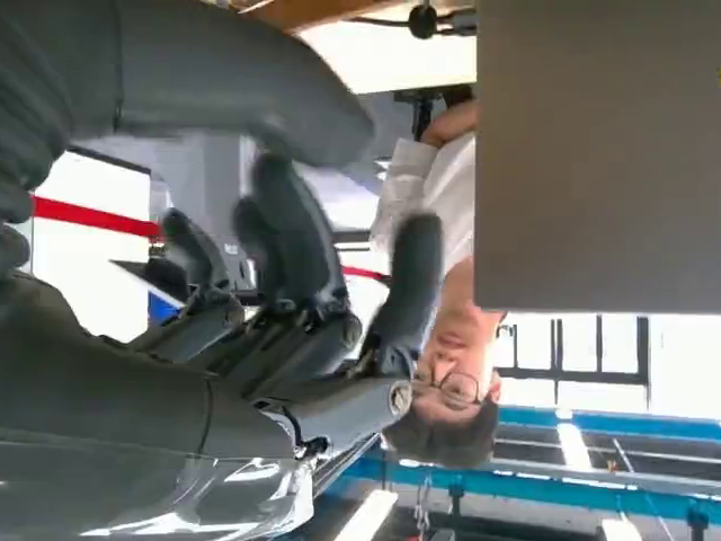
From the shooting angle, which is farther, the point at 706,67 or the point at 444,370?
the point at 444,370

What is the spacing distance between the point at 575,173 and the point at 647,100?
0.07 meters

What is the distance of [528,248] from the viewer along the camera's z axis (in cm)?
29.2

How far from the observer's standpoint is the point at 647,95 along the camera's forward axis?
0.30m

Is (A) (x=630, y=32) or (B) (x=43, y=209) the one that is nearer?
(A) (x=630, y=32)

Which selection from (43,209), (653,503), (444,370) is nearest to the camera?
(444,370)

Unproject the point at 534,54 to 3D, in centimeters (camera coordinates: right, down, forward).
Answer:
(11.6, -14.4, 32.4)

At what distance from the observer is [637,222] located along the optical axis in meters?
0.28

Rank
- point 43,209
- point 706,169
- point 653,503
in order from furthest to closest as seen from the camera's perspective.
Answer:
point 653,503 → point 43,209 → point 706,169

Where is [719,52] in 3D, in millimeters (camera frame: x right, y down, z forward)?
(223, -136, 300)

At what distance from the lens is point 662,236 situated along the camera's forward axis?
278mm

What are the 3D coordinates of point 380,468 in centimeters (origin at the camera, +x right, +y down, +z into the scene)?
(17.7, 178.5, 437.9)

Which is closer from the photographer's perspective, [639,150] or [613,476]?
[639,150]

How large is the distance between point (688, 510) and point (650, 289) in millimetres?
4604

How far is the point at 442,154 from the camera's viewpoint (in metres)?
0.87

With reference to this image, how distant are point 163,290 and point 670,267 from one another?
47.88 inches

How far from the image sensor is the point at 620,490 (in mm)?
3913

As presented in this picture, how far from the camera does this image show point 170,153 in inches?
57.02

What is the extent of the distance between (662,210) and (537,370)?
6.27 metres

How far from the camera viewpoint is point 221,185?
1449 millimetres

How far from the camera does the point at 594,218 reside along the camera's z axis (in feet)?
0.95

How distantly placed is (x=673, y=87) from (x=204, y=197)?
1.27 m

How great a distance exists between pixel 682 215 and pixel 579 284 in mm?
71
